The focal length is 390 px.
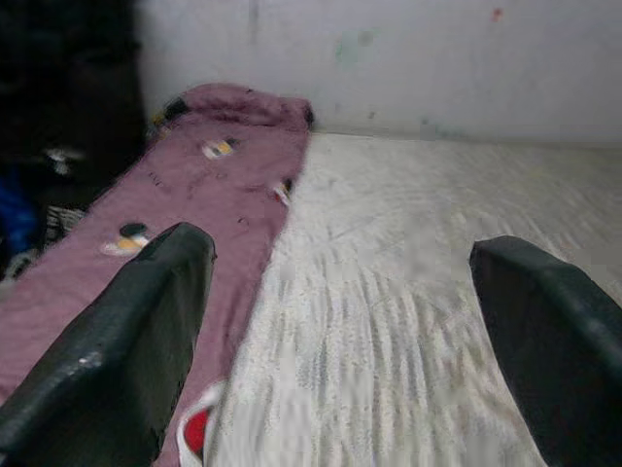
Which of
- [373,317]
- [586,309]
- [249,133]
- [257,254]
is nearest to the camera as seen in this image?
[586,309]

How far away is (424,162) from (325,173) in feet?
1.04

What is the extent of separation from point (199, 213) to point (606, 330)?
0.85 m

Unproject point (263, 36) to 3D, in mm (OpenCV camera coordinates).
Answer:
(-157, -608, 1248)

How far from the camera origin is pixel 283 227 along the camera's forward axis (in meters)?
0.86

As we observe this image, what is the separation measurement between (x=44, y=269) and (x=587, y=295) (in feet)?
2.68

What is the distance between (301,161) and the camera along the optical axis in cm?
111.5

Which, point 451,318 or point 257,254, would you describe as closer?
point 451,318

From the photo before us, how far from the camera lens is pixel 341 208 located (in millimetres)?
937

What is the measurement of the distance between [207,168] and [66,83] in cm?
39.6

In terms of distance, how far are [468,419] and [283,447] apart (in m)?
0.24

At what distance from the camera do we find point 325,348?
1.926 feet

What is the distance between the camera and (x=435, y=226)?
34.88 inches

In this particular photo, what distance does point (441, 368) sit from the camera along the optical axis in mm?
566

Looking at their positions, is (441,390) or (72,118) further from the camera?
(72,118)

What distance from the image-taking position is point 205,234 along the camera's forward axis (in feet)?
0.33

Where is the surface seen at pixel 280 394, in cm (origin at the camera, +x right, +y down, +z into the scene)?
(-4.4, 21.8, 52.1)

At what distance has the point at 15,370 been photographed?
505 mm

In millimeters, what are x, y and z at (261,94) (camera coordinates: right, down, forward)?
(-168, -436, 1285)

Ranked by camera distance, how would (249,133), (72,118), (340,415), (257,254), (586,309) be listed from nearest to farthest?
(586,309)
(340,415)
(257,254)
(72,118)
(249,133)

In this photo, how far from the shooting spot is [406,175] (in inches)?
43.58

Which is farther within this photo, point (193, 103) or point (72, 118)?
point (193, 103)
